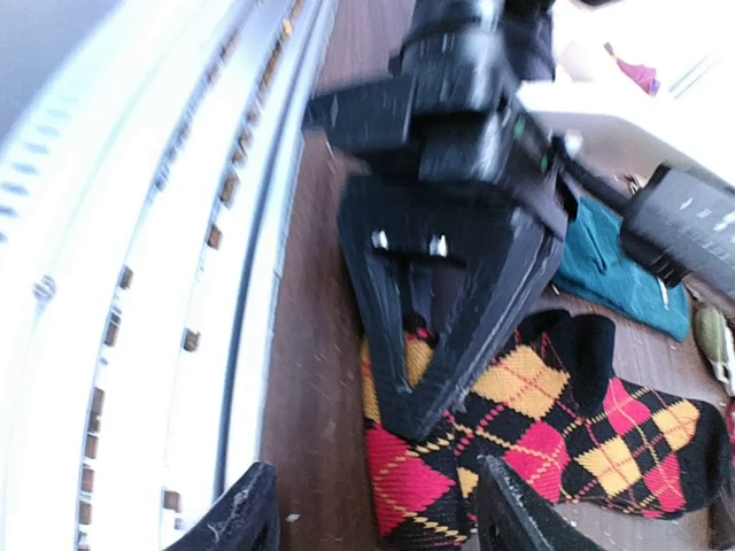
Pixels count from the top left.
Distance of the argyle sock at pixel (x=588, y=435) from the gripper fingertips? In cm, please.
13.0 centimetres
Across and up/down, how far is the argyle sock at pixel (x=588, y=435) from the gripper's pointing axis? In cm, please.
right 10.6 centimetres, down 5.2 centimetres
